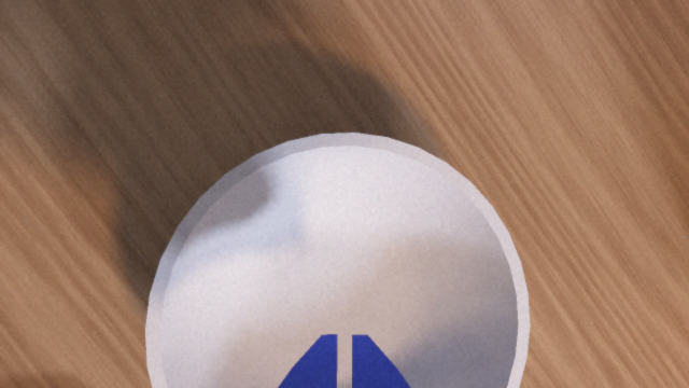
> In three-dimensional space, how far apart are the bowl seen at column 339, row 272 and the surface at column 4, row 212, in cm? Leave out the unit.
8.5
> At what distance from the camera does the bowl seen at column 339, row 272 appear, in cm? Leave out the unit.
16.0
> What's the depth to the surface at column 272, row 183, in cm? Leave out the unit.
14.3
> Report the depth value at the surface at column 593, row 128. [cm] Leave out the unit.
18.0
